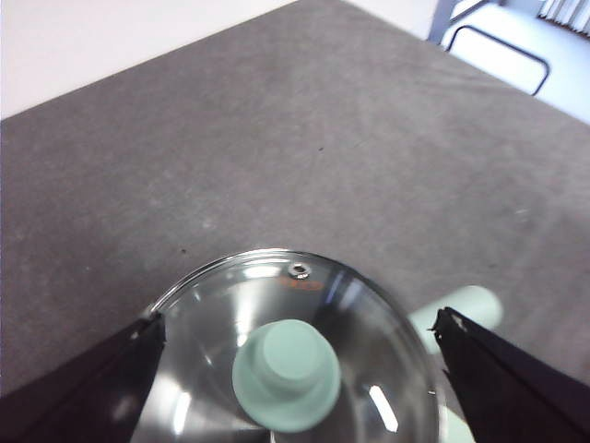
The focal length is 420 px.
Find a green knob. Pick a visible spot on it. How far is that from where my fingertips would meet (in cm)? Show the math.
Where the fingertips would meet: pixel (305, 322), depth ≈ 12.3 cm
Green knob: pixel (285, 374), depth ≈ 17.2 cm
Forward = object depth - fingertip depth = 17.2 - 12.3 = 4.9 cm
Right of the fingertips ≈ -0.8 cm
Down from the fingertips ≈ 3.3 cm
Distance = √(forward² + right² + down²) = √(4.9² + (-0.8)² + 3.3²) = 6.0 cm
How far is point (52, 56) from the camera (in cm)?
50.6
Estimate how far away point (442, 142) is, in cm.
58.2
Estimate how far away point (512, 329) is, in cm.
41.2
